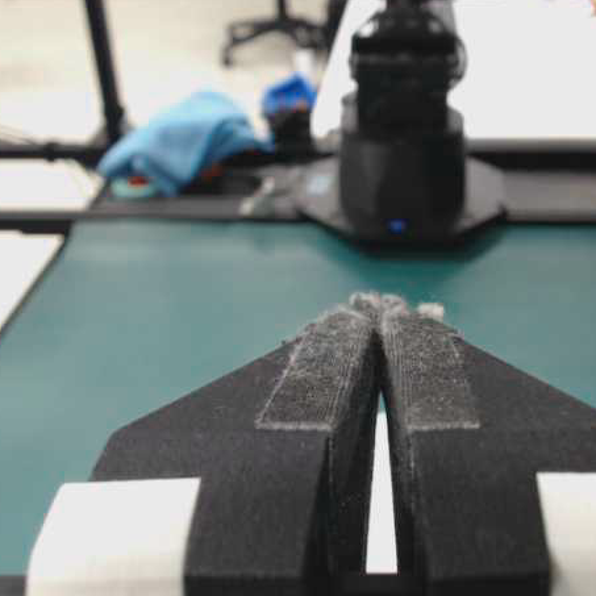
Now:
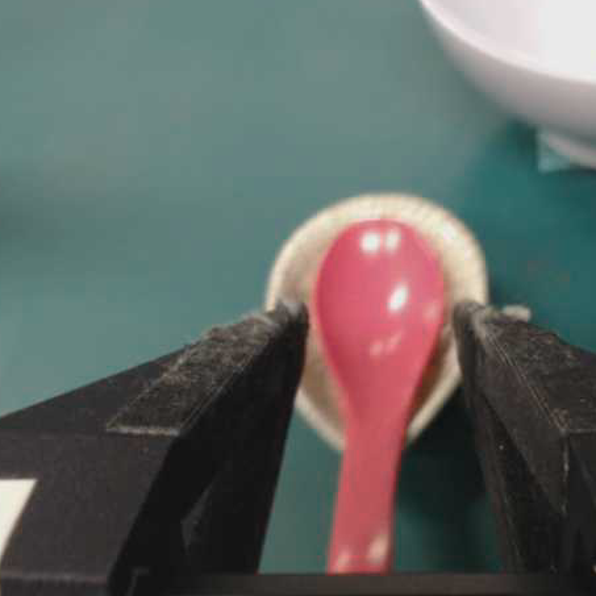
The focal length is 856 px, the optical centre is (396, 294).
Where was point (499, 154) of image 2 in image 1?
out of view
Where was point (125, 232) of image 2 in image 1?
out of view
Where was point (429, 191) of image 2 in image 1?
out of view
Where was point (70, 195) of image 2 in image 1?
out of view
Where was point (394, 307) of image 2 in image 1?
out of view
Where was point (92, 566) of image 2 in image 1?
on the gripper
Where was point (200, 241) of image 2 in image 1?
out of view
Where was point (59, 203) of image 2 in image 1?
out of view
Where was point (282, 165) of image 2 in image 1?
out of view
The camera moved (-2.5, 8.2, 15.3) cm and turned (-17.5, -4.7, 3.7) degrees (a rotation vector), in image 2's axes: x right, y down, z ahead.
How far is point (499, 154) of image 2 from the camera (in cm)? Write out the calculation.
In image 1: out of view, so can't triangulate
Depth by eye ≈ 32.1 cm
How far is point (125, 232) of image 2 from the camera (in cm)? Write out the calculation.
In image 1: out of view, so can't triangulate
Depth by eye ≈ 30.9 cm
